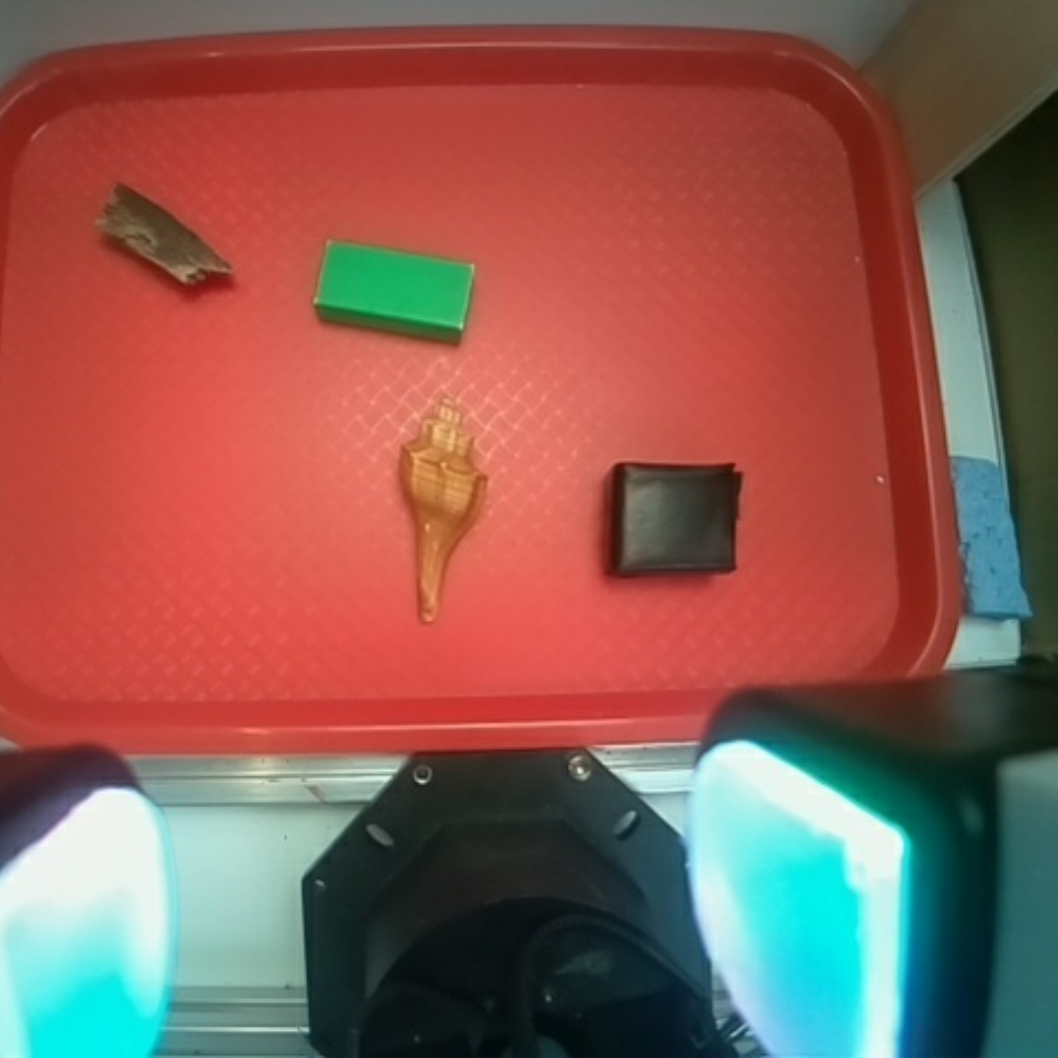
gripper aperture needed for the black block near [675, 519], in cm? 5 centimetres
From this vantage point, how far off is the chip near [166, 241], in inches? 11 inches
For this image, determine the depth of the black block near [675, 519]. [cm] 27 centimetres
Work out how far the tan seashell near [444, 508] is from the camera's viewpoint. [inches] 11 inches
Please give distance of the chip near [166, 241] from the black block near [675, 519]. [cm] 23 centimetres
